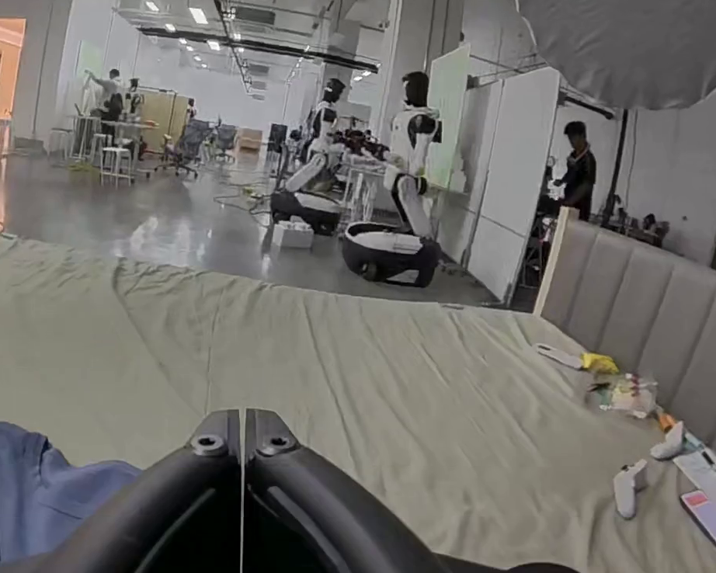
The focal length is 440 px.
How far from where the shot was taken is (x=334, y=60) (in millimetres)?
7072

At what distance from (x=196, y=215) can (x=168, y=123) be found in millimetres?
2970

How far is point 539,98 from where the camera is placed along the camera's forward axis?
9.744 ft

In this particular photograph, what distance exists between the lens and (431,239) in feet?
11.095

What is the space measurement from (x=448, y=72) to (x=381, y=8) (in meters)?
3.609

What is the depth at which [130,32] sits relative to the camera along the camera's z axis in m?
6.137

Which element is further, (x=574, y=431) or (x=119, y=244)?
(x=119, y=244)

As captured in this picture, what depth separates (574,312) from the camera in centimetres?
135.5

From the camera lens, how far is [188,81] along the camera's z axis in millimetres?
6658

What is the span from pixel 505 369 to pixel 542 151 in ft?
7.781

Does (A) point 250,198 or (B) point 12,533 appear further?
(A) point 250,198

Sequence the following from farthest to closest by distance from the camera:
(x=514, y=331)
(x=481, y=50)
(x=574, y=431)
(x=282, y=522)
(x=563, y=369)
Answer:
(x=481, y=50) > (x=514, y=331) > (x=563, y=369) > (x=574, y=431) > (x=282, y=522)

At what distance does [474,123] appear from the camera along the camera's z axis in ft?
13.665

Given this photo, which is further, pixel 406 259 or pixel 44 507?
pixel 406 259

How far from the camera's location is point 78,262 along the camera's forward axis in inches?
39.61

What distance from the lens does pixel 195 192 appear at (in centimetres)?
525.1

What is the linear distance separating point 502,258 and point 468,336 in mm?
2388

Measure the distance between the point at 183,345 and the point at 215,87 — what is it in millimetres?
7281

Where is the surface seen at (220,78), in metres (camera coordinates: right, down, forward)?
(-2.262, -3.596, 6.783)

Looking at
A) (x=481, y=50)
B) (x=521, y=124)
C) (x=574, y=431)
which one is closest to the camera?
(x=574, y=431)

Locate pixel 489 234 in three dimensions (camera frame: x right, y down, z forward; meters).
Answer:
(1.124, -0.410, 3.680)

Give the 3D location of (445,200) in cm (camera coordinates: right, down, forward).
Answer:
(97.4, -90.2, 476.7)

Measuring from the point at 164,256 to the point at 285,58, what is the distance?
220.19 inches
